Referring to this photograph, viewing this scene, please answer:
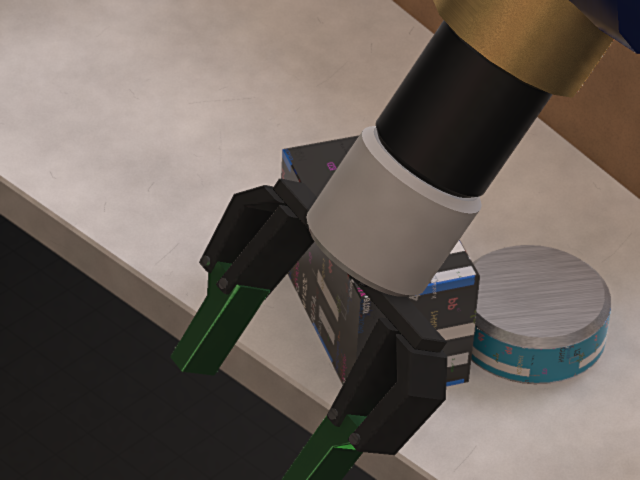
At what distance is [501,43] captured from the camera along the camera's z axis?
1024 mm

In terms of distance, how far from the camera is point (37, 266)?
2.827 m

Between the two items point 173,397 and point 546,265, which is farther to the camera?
point 173,397

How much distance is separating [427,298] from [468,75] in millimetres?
423

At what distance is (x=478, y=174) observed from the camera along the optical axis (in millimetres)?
1056

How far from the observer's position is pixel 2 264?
111.29 inches

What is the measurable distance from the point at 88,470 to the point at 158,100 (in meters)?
0.977

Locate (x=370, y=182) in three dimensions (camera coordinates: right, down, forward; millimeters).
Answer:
(20, -22, 1058)

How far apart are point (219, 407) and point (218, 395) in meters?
0.017

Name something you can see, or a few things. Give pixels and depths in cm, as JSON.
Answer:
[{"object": "can", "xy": [539, 315], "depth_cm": 149.7}]

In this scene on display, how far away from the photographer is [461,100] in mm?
1041

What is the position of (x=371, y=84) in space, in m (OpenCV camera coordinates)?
(0.032, -0.097, 1.707)

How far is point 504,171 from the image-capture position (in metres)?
1.647

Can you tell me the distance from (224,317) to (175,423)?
5.053ft

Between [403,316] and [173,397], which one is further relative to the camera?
[173,397]

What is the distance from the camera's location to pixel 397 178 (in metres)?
1.053

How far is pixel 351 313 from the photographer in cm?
145.6
